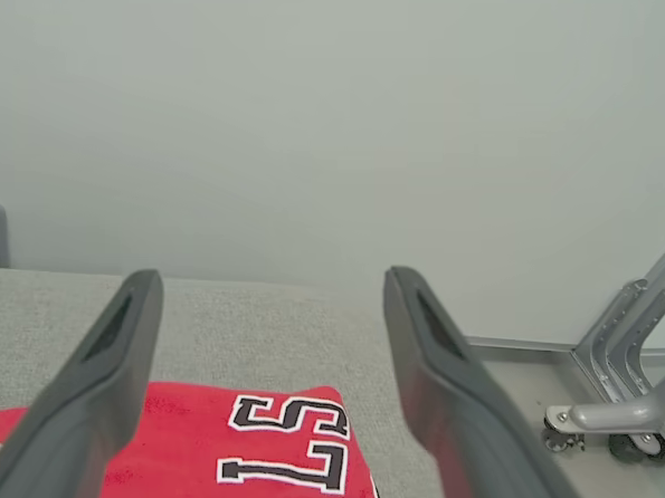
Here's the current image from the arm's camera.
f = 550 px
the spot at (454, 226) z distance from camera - 0.803 meters
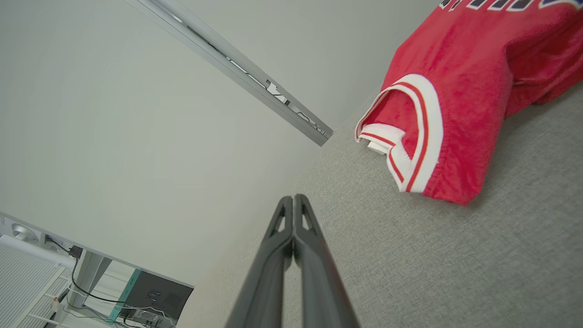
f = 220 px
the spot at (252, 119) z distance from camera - 0.700 meters
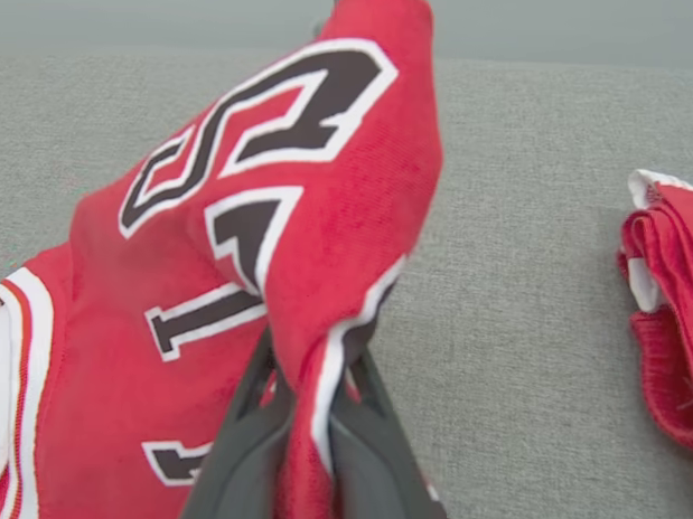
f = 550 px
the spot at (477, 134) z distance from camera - 0.324 meters
